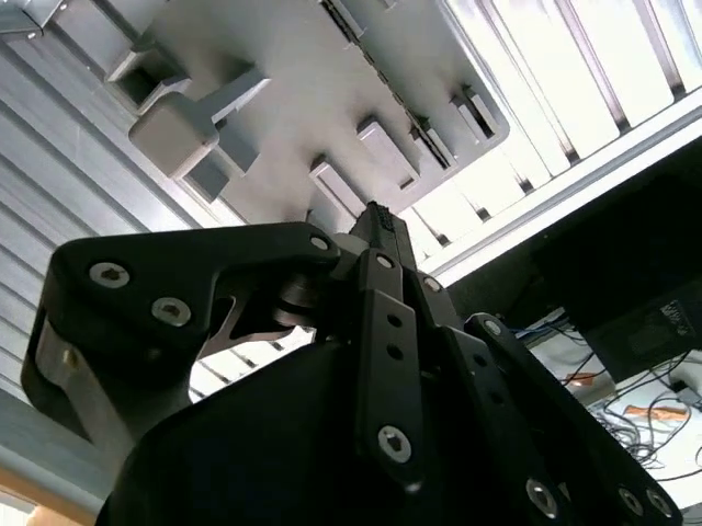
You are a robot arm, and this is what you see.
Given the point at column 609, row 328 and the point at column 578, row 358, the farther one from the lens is the point at column 578, row 358.
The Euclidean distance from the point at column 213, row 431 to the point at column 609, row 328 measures 1.17 m.
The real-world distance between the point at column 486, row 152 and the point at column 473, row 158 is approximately 0.01 m.
